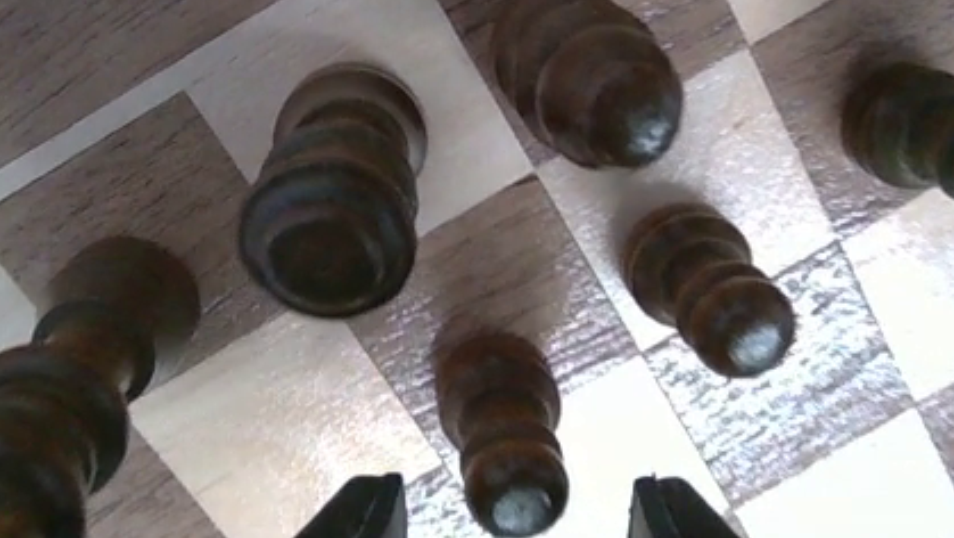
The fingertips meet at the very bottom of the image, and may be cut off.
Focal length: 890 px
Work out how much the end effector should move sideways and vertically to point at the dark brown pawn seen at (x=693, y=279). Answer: Move the gripper 1.9 cm right and 2.3 cm up.
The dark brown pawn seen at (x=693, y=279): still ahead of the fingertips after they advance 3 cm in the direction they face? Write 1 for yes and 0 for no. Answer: 0
